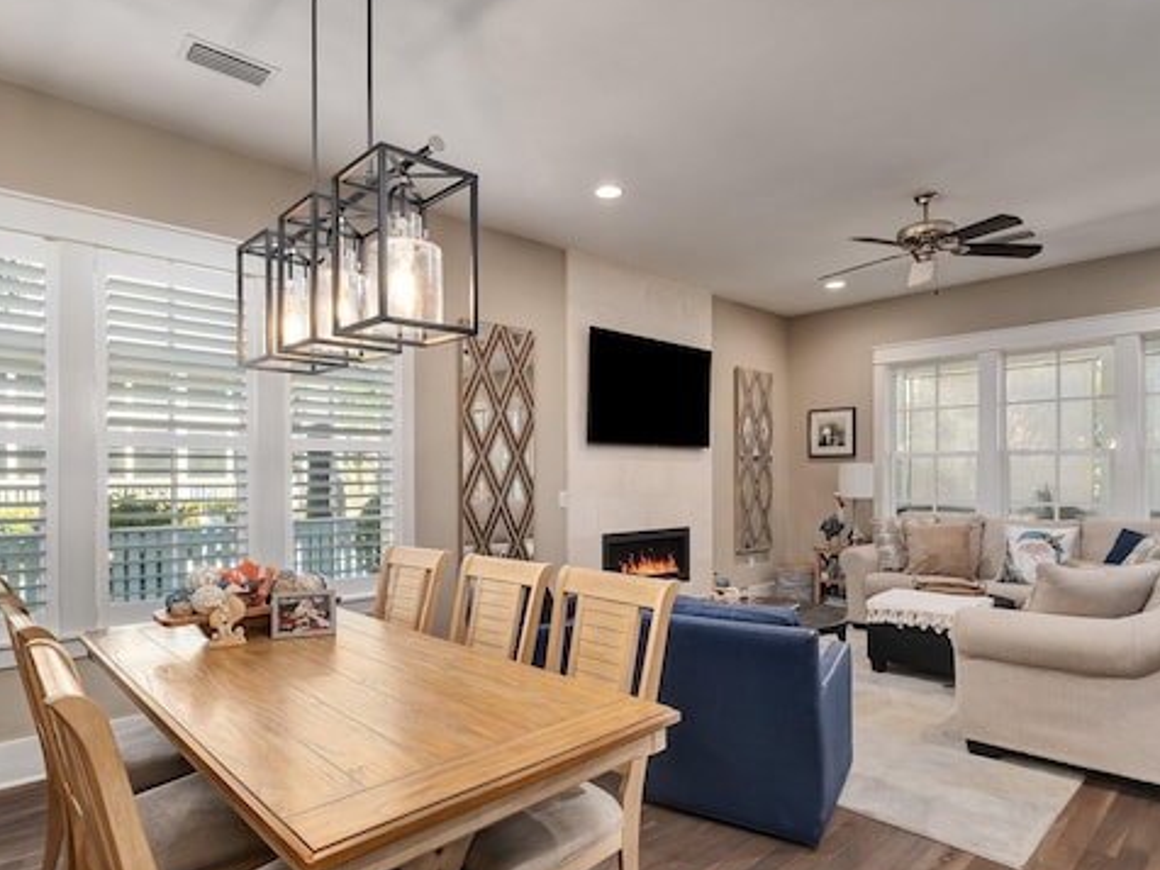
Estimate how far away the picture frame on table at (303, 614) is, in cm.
227.5
